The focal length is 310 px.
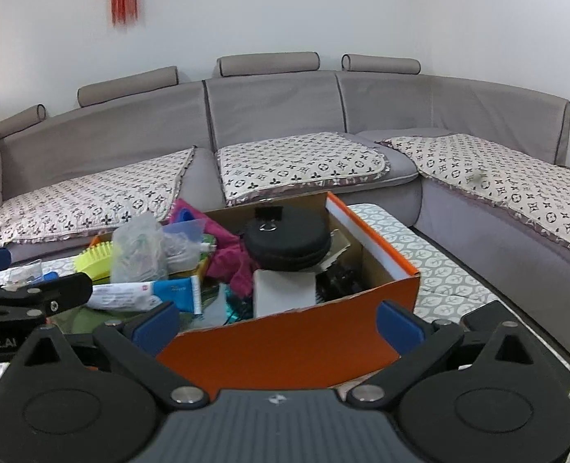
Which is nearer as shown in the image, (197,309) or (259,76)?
(197,309)

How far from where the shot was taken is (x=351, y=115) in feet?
5.462

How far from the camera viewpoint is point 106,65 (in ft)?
4.176

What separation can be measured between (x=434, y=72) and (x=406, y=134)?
2.607 feet

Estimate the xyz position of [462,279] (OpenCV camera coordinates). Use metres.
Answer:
(0.237, 0.063, 0.359)

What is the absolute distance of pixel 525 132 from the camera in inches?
45.75

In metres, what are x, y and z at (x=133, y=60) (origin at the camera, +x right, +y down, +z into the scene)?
(-0.805, -0.916, 1.315)

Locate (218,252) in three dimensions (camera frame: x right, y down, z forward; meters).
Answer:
(-0.067, 0.021, 0.308)

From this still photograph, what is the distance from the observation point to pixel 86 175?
4.295 feet

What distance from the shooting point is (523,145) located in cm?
119.4

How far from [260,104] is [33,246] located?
126.3 cm

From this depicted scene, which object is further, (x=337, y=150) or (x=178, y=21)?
(x=178, y=21)

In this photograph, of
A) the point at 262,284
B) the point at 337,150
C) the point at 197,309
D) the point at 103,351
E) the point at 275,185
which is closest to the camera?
the point at 103,351

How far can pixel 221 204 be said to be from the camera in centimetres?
94.6

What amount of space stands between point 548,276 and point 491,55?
55.30 inches

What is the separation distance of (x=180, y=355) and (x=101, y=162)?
5.127 feet

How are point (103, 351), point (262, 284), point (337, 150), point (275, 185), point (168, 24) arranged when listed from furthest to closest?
point (168, 24) → point (337, 150) → point (275, 185) → point (262, 284) → point (103, 351)

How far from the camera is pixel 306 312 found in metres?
0.195

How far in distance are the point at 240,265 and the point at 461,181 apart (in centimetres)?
93.1

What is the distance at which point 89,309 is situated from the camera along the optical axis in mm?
197

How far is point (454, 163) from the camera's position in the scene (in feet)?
3.237

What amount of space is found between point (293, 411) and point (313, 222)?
0.219 m

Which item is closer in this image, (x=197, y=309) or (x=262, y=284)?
(x=197, y=309)
